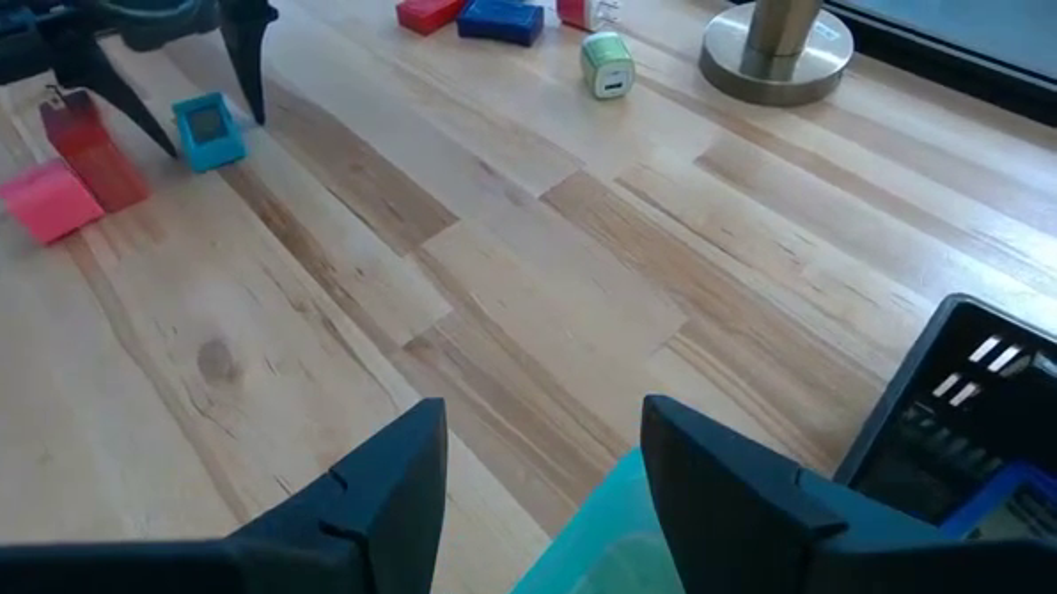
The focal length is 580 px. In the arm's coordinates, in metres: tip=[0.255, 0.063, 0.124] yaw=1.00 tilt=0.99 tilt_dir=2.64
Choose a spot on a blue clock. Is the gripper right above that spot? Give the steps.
Blue clock: at (211, 142)
Spot straight below the gripper: (564, 564)
Gap right in the picture ≈ -0.214 m
Gap up in the picture ≈ 0.259 m
Picture right, in the arm's axes = (cos(yaw), sin(yaw)) = (cos(1.00), sin(1.00)) = (0.540, 0.841)
Picture up, in the arm's axes = (-sin(yaw), cos(yaw)) = (-0.841, 0.540)
Move = gap right · picture right + gap up · picture up = -0.214 · (0.540, 0.841) + 0.259 · (-0.841, 0.540) = (-0.333, -0.040) m
Goal = tip + move = (0.255, 0.063) + (-0.333, -0.040) = (-0.078, 0.023) m
Distance to move = √((-0.333)² + (-0.040)²) = 0.335 m
Lined up (within 0.02 m)? 0.335 ≥ 0.02, so no
